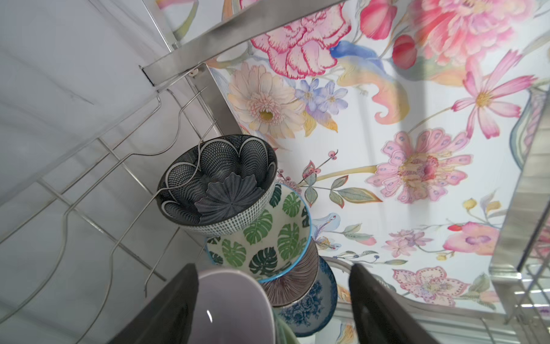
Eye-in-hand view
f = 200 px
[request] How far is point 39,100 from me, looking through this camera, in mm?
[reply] around 147 millimeters
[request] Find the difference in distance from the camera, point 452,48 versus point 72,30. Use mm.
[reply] around 69 millimeters
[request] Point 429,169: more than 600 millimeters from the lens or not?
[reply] no
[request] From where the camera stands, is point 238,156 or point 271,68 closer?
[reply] point 238,156
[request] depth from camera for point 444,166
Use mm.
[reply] around 332 millimeters
